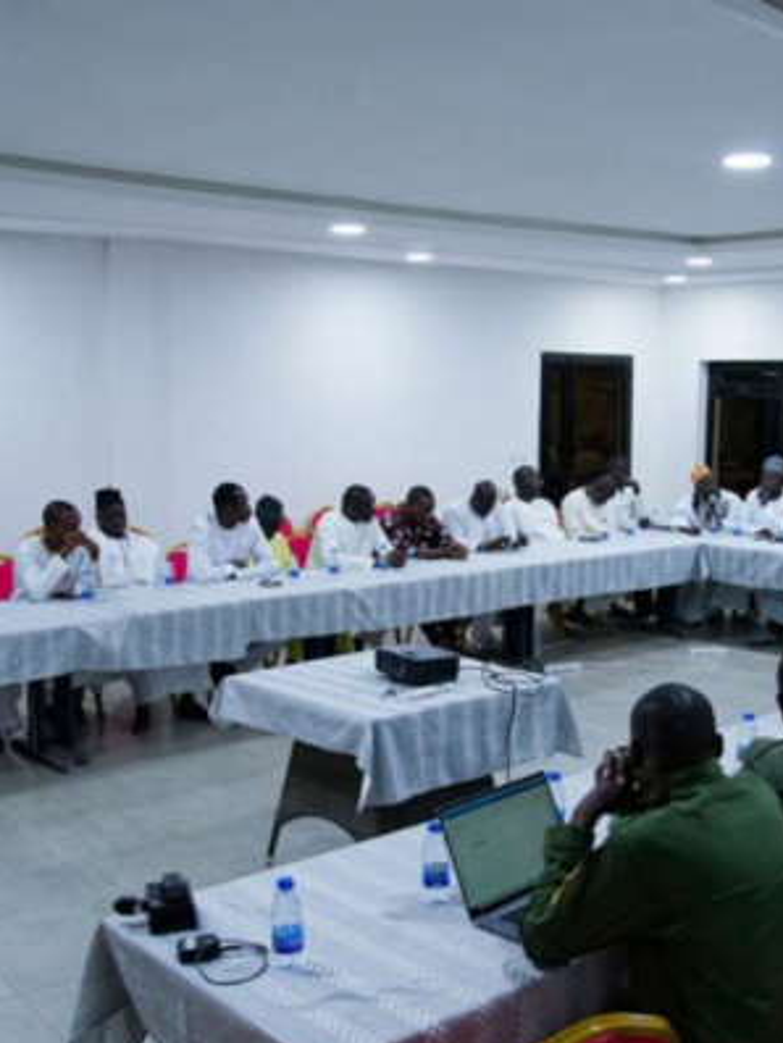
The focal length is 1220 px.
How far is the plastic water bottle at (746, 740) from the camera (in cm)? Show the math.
Edges: (748, 711), (744, 763)
True size ≈ 15.4 cm
Size in the image = √((748 − 744)² + (763 − 711)²) = 52 px
Distance = focal length × true size ÷ size in the image = 1220 × 15.4 ÷ 52 = 361.3 cm
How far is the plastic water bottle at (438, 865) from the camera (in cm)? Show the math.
Edges: (434, 819), (438, 902)
True size ≈ 17.9 cm
Size in the image = √((438 − 434)² + (902 − 819)²) = 83 px
Distance = focal length × true size ÷ size in the image = 1220 × 17.9 ÷ 83 = 263.1 cm
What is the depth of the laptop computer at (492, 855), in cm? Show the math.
Edges: (464, 800), (517, 939)
True size ≈ 30.8 cm
Size in the image = √((517 − 464)² + (939 − 800)²) = 149 px
Distance = focal length × true size ÷ size in the image = 1220 × 30.8 ÷ 149 = 252.2 cm
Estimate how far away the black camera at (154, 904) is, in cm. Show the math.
Edges: (111, 905), (196, 905)
True size ≈ 16.4 cm
Size in the image = 196 − 111 = 85 px
Distance = focal length × true size ÷ size in the image = 1220 × 16.4 ÷ 85 = 235.4 cm
